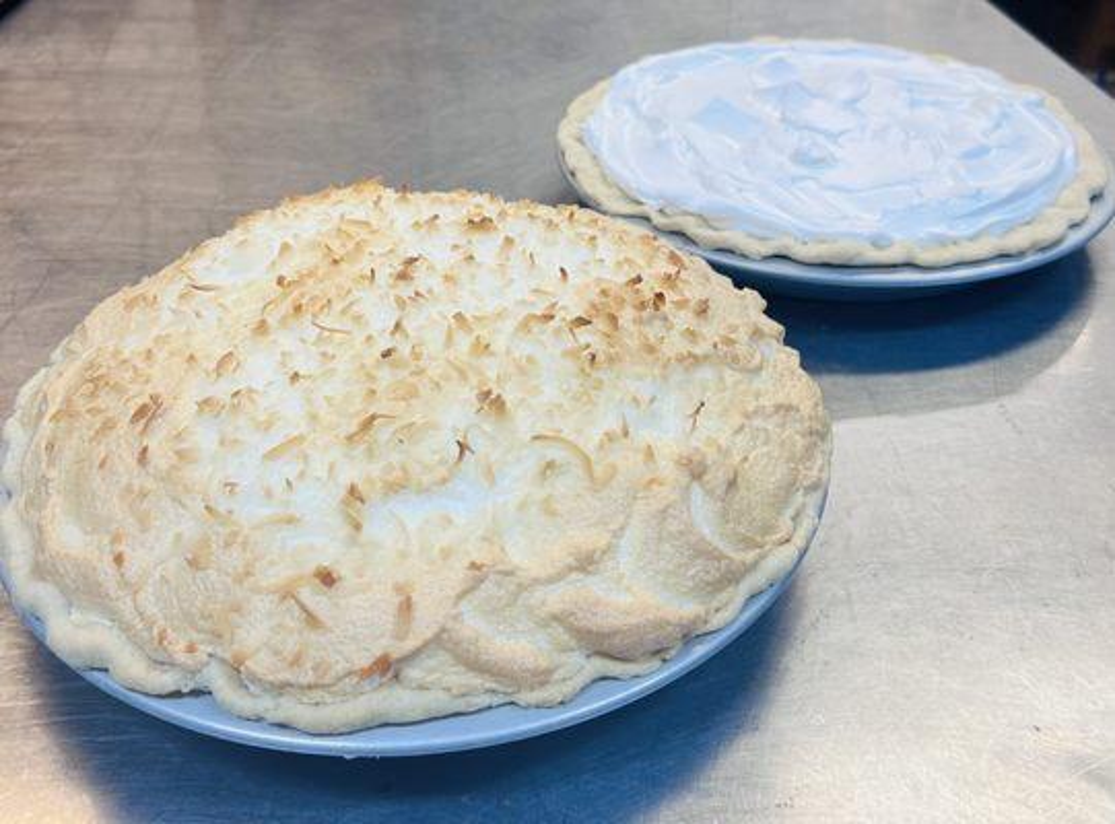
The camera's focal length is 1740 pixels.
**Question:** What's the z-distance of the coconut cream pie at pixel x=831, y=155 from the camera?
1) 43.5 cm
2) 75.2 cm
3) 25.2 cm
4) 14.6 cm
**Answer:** 2

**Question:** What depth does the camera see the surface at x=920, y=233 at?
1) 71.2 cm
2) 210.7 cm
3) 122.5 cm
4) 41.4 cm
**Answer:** 1

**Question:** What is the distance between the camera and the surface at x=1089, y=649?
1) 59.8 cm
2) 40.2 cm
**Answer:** 1

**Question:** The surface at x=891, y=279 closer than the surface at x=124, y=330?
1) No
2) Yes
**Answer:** 1

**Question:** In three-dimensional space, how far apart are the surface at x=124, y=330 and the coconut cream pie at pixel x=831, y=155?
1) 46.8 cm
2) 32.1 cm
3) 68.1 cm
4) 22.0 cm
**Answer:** 2

